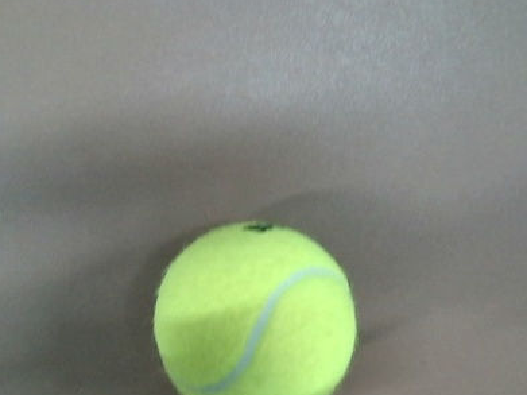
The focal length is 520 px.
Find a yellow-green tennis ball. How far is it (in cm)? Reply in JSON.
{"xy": [255, 309], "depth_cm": 15.6}
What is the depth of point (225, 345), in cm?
15.8
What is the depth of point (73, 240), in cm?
20.6
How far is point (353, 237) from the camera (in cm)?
21.2
